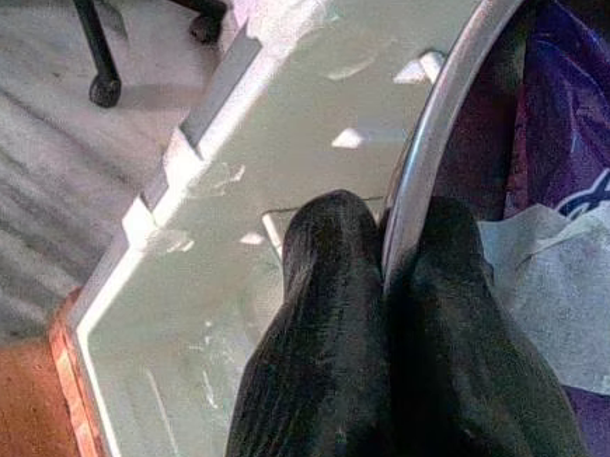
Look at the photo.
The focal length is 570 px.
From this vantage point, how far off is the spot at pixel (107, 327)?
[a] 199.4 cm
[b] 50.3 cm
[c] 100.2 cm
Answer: [b]
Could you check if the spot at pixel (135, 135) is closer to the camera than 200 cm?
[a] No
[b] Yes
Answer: [b]
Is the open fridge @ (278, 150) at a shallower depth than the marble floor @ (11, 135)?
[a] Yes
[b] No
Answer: [a]
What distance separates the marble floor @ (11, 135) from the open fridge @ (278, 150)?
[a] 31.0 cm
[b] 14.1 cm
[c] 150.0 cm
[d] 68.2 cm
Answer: [d]
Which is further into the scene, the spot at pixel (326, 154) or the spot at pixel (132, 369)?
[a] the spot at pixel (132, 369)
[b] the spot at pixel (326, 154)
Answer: [a]
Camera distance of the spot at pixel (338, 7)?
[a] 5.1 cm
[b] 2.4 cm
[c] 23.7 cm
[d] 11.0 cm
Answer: [c]
